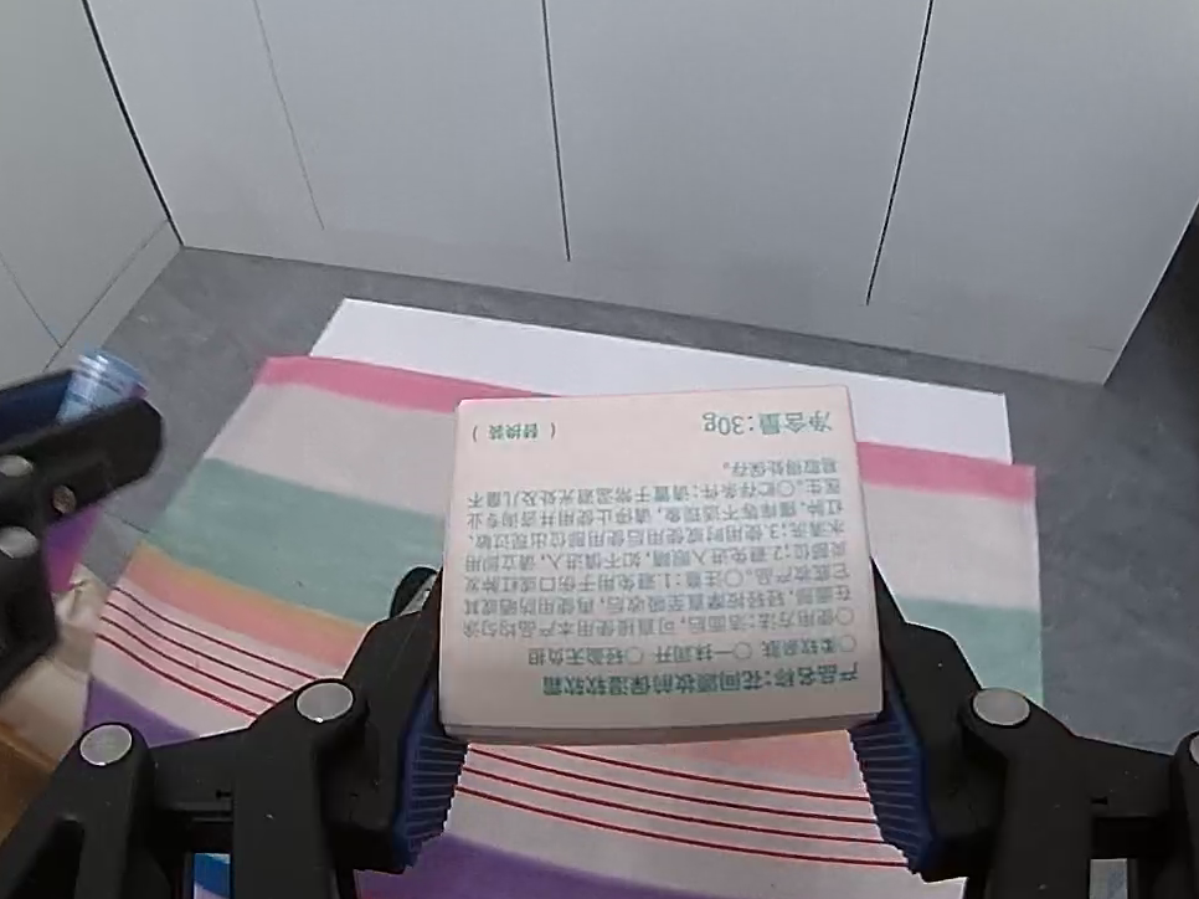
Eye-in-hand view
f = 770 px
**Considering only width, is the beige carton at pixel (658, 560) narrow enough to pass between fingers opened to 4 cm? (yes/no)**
No.

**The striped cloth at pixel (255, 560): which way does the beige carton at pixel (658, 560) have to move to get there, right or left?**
Left.

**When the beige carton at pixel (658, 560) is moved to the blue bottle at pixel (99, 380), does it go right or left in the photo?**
Left.

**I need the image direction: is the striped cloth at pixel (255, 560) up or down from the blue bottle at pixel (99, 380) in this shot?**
Down.

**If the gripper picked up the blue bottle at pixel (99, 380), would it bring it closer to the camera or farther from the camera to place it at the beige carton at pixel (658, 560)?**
Closer.

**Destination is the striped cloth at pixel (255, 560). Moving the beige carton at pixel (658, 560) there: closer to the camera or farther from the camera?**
Farther.

